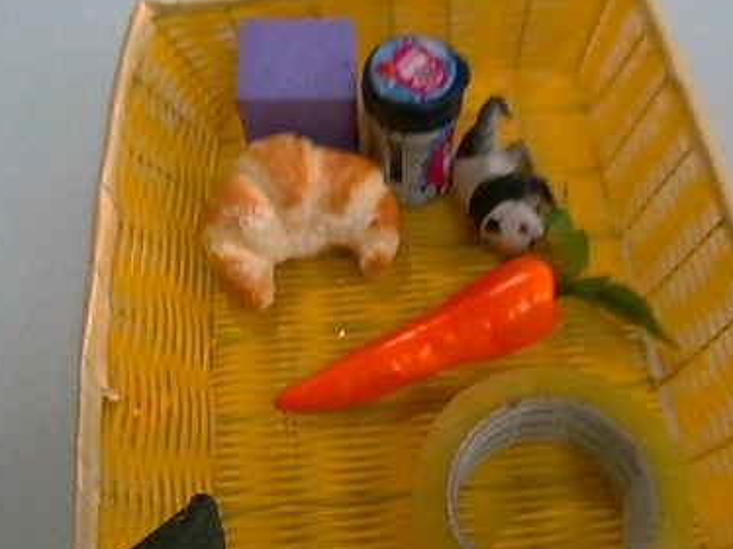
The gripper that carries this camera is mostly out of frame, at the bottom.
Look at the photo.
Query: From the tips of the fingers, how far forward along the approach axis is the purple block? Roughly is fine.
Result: ~33 centimeters.
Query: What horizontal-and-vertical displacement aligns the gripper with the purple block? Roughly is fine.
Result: 9 centimeters left and 1 centimeter up.
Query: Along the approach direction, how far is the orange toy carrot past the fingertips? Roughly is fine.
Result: ~24 centimeters.
